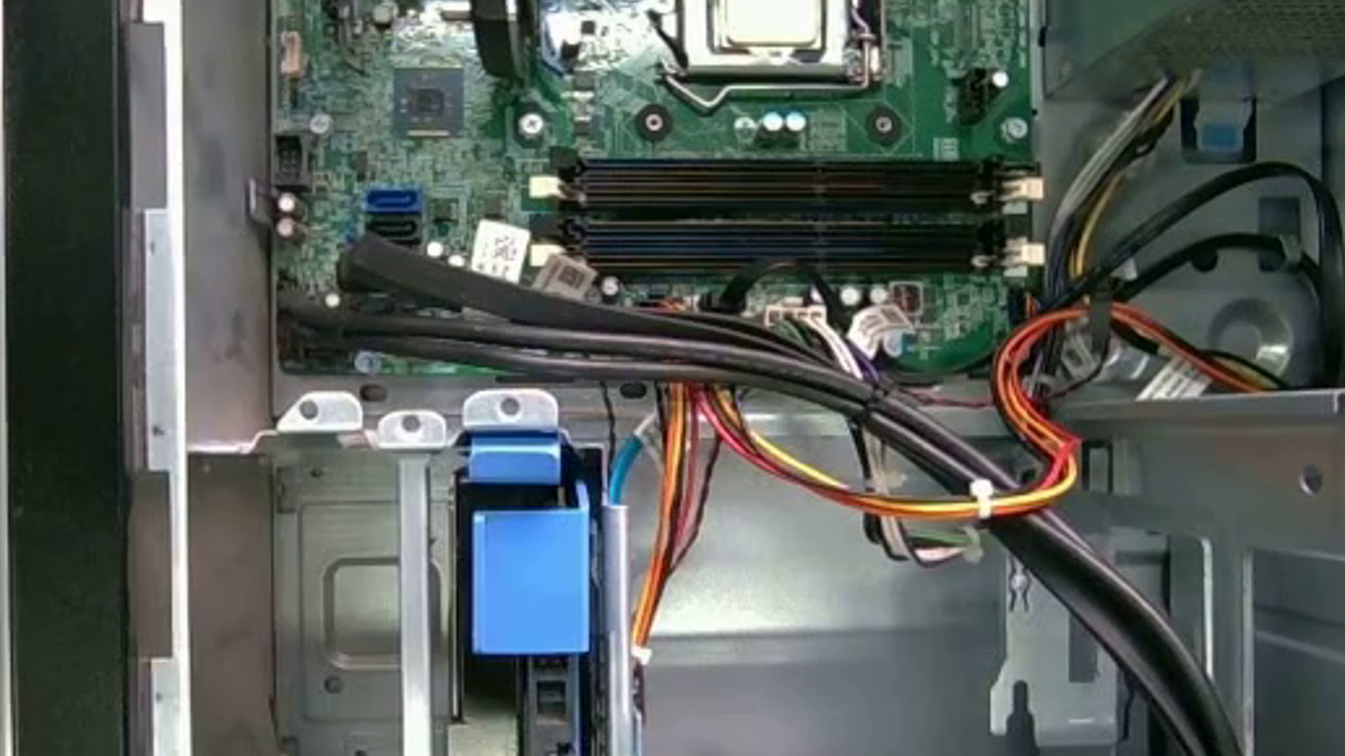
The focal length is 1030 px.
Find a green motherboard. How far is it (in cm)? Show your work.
Position in the image: (407, 142)
Edge pixels: (277, 48), (1028, 48)
Span in pixels = 1028 - 277 = 751 px
Real span ≈ 24.1 cm
Distance from the camera = focal length · real span / span in pixels = 1030 · 24.1 / 751 = 33.1 cm
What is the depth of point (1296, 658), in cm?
23.9
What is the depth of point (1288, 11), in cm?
27.4
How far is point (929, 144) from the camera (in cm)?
33.4
